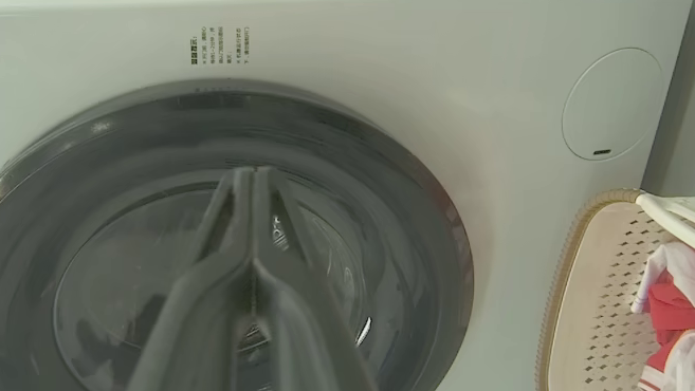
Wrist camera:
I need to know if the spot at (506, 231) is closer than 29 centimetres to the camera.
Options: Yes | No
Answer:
No
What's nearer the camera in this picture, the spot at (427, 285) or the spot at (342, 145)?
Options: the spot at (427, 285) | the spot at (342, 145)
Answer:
the spot at (342, 145)
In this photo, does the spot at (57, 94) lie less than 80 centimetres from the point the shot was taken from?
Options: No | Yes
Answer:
Yes
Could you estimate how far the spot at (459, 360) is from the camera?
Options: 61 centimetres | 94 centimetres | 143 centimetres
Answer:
61 centimetres
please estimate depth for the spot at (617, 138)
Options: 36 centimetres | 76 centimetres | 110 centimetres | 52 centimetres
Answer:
52 centimetres
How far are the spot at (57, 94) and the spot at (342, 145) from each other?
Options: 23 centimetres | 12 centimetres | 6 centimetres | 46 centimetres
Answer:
23 centimetres
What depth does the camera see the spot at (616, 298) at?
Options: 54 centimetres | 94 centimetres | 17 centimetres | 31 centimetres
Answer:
54 centimetres
